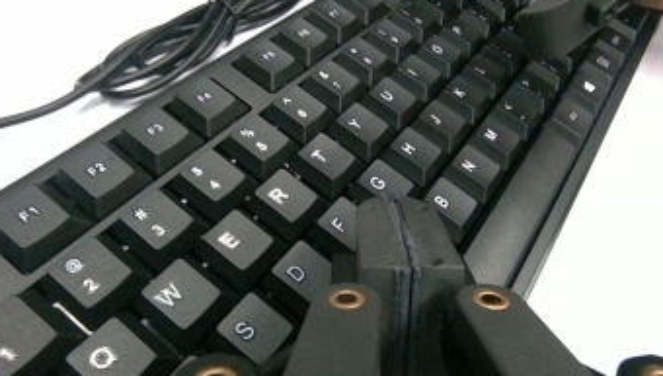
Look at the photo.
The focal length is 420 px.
Operator: Assess if the surface at 355,94 is at a larger distance from the camera than the surface at 256,277.
[A] Yes
[B] No
Robot: [A]
Operator: What's the spatial distance between the keyboard at 264,154 and the surface at 24,67?
[A] 153 millimeters
[B] 103 millimeters
[C] 69 millimeters
Robot: [B]
Operator: Find which of the surface at 252,332 and the surface at 576,14 lies farther from the camera.
[A] the surface at 576,14
[B] the surface at 252,332
Robot: [A]
Operator: Roughly how much farther back than the surface at 351,269 is the keyboard at 264,154?
[A] 21 millimeters
[B] 153 millimeters
[C] 78 millimeters
[D] 40 millimeters
Robot: [D]
Operator: Determine the distance from the surface at 576,14 to the surface at 229,225.
[A] 82 millimeters
[B] 122 millimeters
Robot: [B]
Operator: Which is closer to the camera if you compare the surface at 24,67 and the surface at 229,225?
[A] the surface at 24,67
[B] the surface at 229,225
Robot: [B]
Operator: Using depth, how far is the surface at 256,277 from the surface at 355,94?
[A] 36 millimeters
[B] 75 millimeters
[C] 157 millimeters
Robot: [B]
